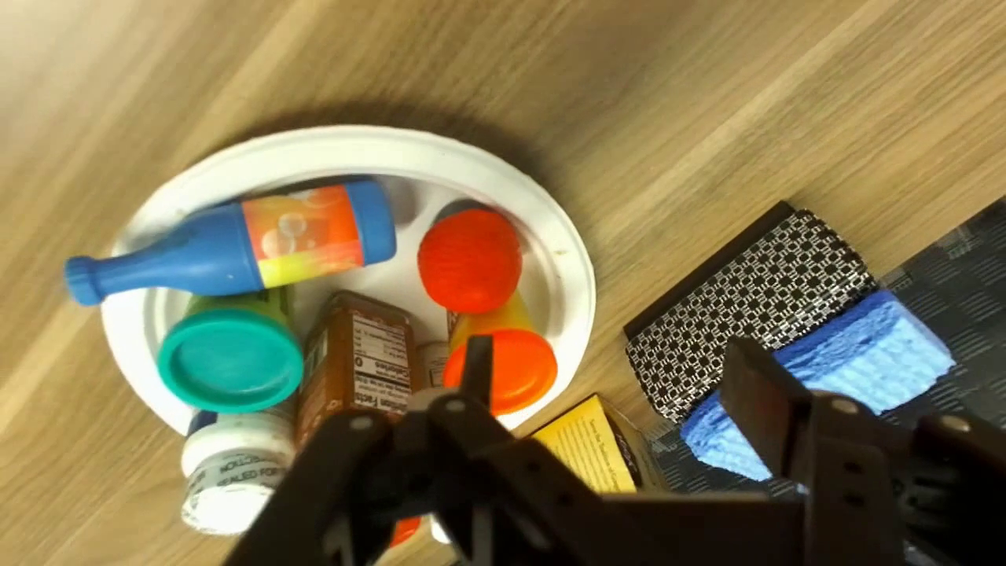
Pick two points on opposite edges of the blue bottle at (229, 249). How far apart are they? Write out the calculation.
Physical size ~ 3.2 cm
Edge pixels: (221, 205), (237, 294)
Size in the image = sqrt((237 - 221)**2 + (294 - 205)**2) = 90 px
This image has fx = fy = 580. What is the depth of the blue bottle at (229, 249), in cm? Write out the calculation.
Distance = focal length * physical size / size in the image = 580 * 3.2 / 90 = 20.6 cm
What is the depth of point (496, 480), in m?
0.091
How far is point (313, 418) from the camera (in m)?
0.228
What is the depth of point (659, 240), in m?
0.294
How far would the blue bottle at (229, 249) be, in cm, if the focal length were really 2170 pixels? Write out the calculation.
Distance = focal length * physical size / size in the image = 2170 * 3.2 / 90 = 77.2 cm
